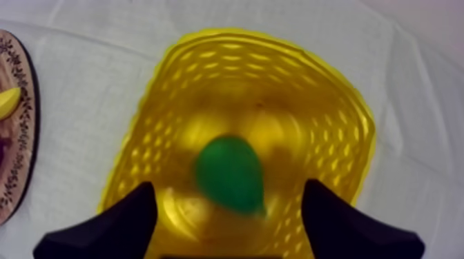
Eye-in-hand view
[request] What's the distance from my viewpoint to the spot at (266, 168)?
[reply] 275 millimeters
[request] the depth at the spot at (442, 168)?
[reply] 298 millimeters
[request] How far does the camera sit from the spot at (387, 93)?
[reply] 298 millimeters
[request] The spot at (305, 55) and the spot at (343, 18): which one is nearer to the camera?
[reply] The spot at (305, 55)
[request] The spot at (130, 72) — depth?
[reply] 275 millimeters
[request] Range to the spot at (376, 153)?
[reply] 290 millimeters
